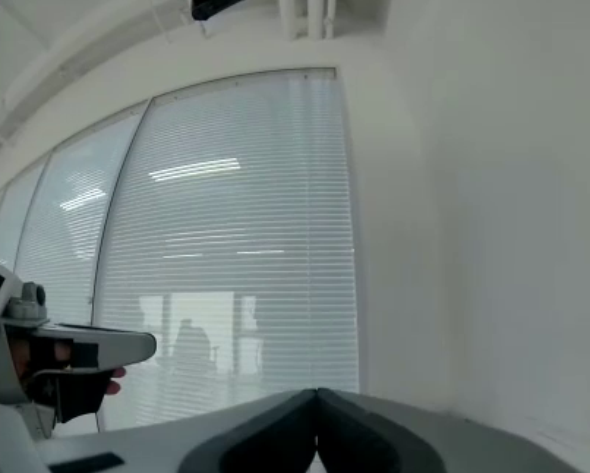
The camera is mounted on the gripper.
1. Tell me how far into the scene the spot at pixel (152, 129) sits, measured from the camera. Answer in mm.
1069 millimetres from the camera.
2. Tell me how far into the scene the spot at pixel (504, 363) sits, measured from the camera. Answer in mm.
304 millimetres from the camera.
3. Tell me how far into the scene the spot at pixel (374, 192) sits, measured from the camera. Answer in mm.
748 millimetres from the camera.
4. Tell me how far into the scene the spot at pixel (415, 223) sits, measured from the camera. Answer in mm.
686 millimetres from the camera.
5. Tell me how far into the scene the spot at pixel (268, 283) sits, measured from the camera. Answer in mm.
704 millimetres from the camera.
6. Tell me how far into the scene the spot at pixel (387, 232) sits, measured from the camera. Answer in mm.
688 millimetres from the camera.
